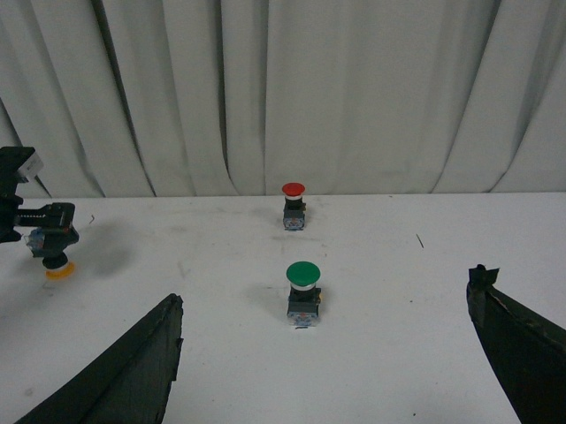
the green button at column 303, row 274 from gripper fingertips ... 11.6 in
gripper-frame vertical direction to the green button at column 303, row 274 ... down
